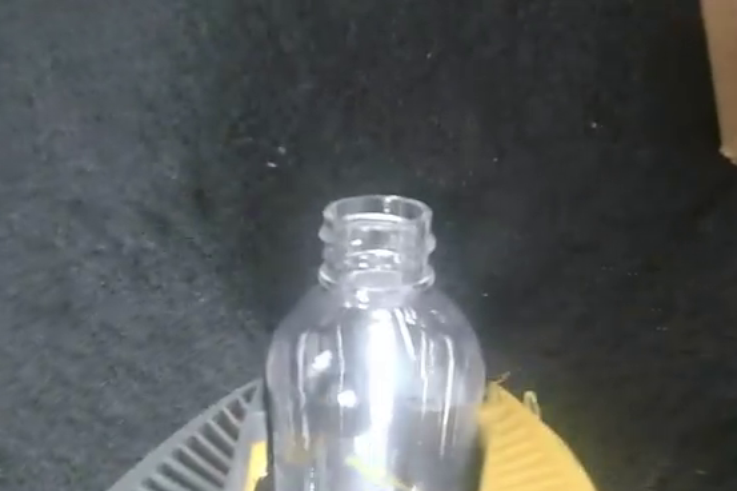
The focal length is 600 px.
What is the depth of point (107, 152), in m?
0.125
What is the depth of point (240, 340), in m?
0.146
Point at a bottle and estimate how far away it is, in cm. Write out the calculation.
Location: (376, 370)
Opposite edges: (269, 416), (475, 416)
Span in the image = 475 − 269 = 206 px
True span ≈ 4.0 cm
Distance from the camera = focal length × true span / span in the image = 600 × 4.0 / 206 = 11.7 cm
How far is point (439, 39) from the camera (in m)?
0.117
